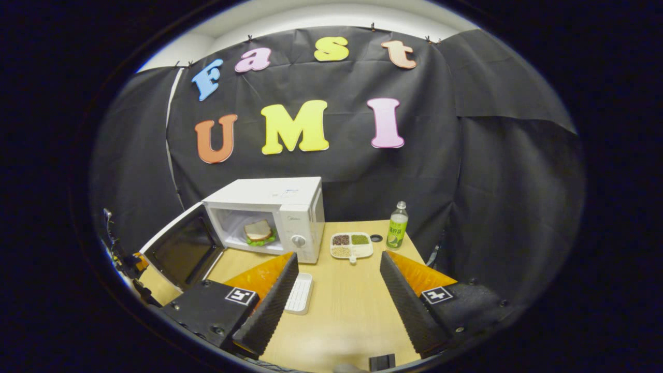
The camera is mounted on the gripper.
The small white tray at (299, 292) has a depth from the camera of 36cm.
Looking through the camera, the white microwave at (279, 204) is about 45cm away.
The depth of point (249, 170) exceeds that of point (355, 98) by 11cm.
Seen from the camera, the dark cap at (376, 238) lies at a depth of 64cm.
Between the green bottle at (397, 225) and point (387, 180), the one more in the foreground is the green bottle at (397, 225).
